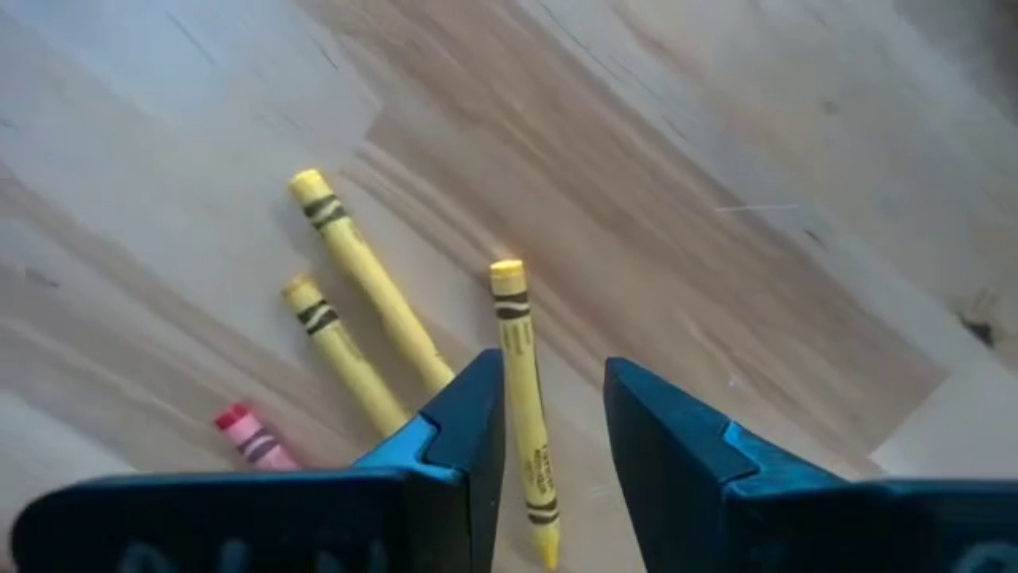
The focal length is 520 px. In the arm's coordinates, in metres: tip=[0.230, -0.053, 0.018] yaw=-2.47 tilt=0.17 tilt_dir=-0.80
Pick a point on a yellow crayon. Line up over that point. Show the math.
Yellow crayon: pixel (315, 198)
Spot straight below the gripper: (557, 331)
Offset right in the picture: about -0.061 m
Offset up in the picture: about 0.037 m
Picture right, in the arm's axes = (cos(yaw), sin(yaw)) = (cos(-2.47), sin(-2.47)) = (-0.783, -0.622)
Picture up, in the arm's axes = (-sin(yaw), cos(yaw)) = (0.622, -0.783)
Move = offset right * picture right + offset up * picture up = -0.061 * (-0.783, -0.622) + 0.037 * (0.622, -0.783) = (0.071, 0.009) m
Goal = tip + move = (0.230, -0.053) + (0.071, 0.009) = (0.301, -0.044) m
Distance to move = sqrt(0.071^2 + 0.009^2) = 0.072 m
Lined up before the move (within 0.02 m)? 0.072 >= 0.02, so no
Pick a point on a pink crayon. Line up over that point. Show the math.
Pink crayon: pixel (256, 443)
Spot straight below the gripper: (557, 331)
Offset right in the picture: about -0.084 m
Offset up in the picture: about -0.030 m
Picture right, in the arm's axes = (cos(yaw), sin(yaw)) = (cos(-2.47), sin(-2.47)) = (-0.783, -0.622)
Picture up, in the arm's axes = (-sin(yaw), cos(yaw)) = (0.622, -0.783)
Move = offset right * picture right + offset up * picture up = -0.084 * (-0.783, -0.622) + (-0.030) * (0.622, -0.783) = (0.047, 0.076) m
Goal = tip + move = (0.230, -0.053) + (0.047, 0.076) = (0.277, 0.023) m
Distance to move = sqrt(0.047^2 + 0.076^2) = 0.089 m
Lined up before the move (within 0.02 m)? 0.089 >= 0.02, so no
